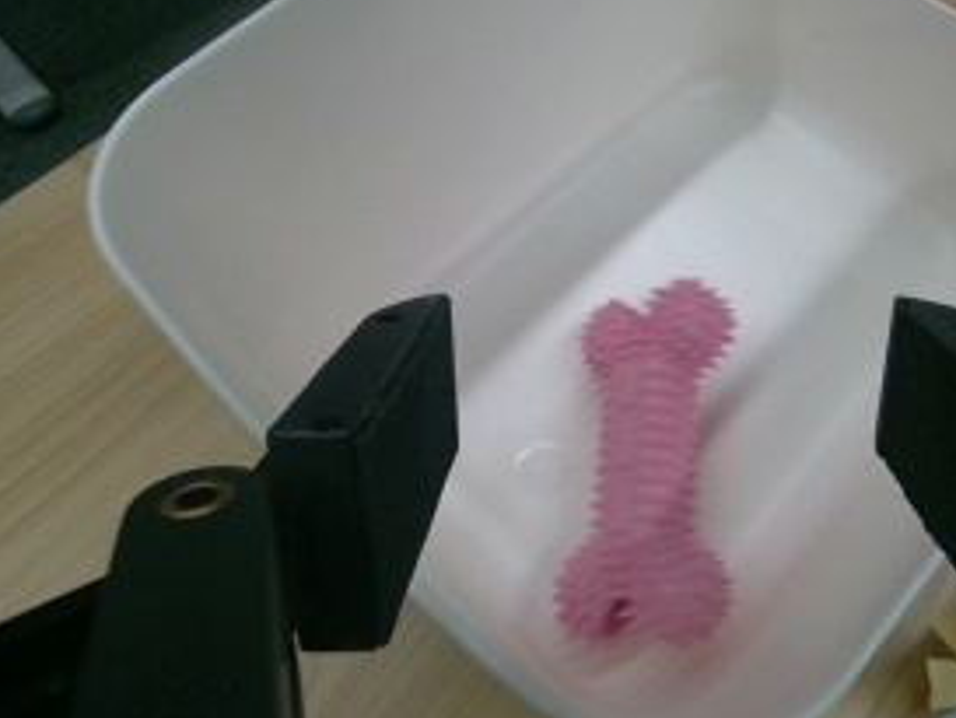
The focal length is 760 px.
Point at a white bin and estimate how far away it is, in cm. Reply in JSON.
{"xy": [597, 92], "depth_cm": 31.1}
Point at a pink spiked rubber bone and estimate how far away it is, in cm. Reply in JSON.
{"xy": [642, 579], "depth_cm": 24.0}
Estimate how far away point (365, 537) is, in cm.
7.0
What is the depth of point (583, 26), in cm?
27.9
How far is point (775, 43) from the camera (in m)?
0.335
